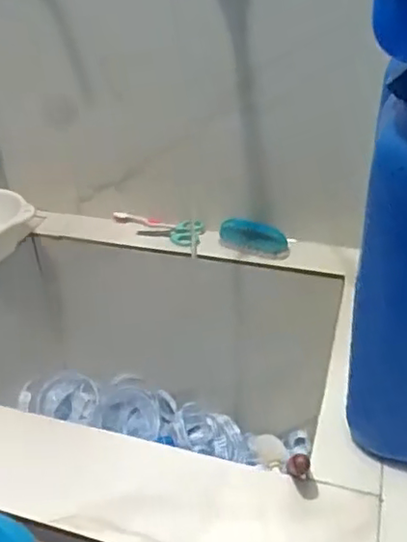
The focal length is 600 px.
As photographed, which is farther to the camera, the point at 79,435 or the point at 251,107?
the point at 251,107

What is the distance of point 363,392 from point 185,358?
59.9cm

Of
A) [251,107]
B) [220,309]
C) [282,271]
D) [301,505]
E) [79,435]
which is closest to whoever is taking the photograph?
[301,505]

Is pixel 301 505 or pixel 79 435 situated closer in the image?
pixel 301 505

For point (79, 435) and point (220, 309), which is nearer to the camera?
point (79, 435)

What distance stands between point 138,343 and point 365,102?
64.0 centimetres

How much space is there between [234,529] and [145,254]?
579 mm

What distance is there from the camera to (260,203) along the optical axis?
108.7 centimetres

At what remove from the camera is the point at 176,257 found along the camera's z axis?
3.514ft

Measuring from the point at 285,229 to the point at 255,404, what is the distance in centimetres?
37.2

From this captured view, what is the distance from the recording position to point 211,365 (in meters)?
1.220

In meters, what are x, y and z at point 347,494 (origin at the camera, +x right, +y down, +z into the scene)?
(0.147, 0.228, 0.642)

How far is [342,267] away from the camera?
994 mm

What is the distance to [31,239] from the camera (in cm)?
116.0

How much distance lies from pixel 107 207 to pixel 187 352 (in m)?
0.329

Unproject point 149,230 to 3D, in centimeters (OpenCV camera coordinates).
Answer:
(-10.0, -7.7, 112.4)

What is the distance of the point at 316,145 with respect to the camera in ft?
3.153

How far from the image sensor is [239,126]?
95.5 centimetres

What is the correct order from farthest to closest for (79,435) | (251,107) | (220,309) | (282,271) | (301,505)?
(220,309) → (282,271) → (251,107) → (79,435) → (301,505)

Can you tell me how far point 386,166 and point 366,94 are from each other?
0.383 metres

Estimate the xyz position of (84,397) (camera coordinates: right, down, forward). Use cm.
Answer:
(-24.1, 25.6, 122.8)

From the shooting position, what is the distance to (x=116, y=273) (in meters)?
1.143

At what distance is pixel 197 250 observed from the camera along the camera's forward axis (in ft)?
3.541
